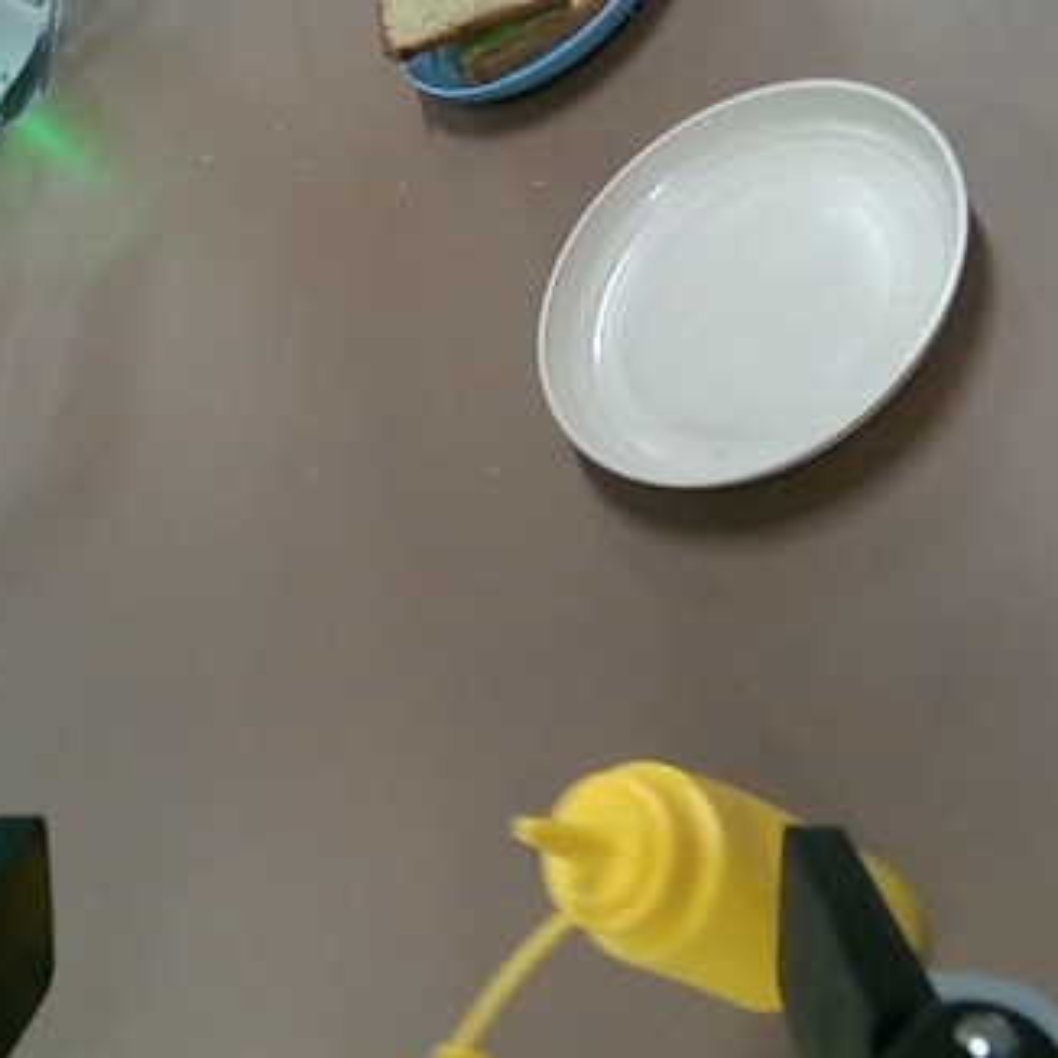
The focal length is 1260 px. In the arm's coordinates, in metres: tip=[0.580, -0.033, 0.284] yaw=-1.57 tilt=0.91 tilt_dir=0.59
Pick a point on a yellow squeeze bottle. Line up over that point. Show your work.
Yellow squeeze bottle: pixel (663, 858)
Spot straight below the gripper: (1038, 1052)
Gap right in the picture ≈ -0.051 m
Gap up in the picture ≈ 0.038 m
Picture right, in the arm's axes = (cos(yaw), sin(yaw)) = (cos(-1.57), sin(-1.57)) = (0.001, -1.000)
Picture up, in the arm's axes = (-sin(yaw), cos(yaw)) = (1.000, 0.001)
Move = gap right × picture right + gap up × picture up = -0.051 × (0.001, -1.000) + 0.038 × (1.000, 0.001) = (0.038, 0.051) m
Goal = tip + move = (0.580, -0.033) + (0.038, 0.051) = (0.618, 0.018) m
Length of the move = √(0.038² + 0.051²) = 0.064 m
Lined up to begin with (within 0.02 m)? 0.064 ≥ 0.02, so no
